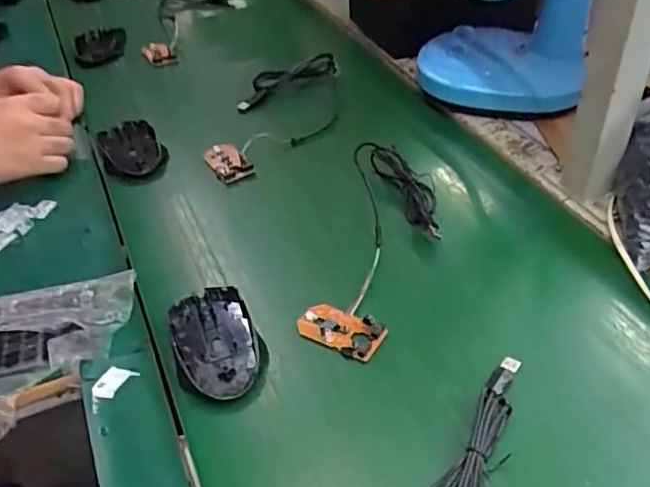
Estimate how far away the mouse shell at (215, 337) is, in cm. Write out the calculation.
Opposite edges: (214, 287), (214, 402)
True size ≈ 8.9 cm
Size in the image = 402 - 287 = 115 px
Focal length ≈ 600 px
Distance from the camera = focal length * true size / size in the image = 600 * 8.9 / 115 = 46.4 cm
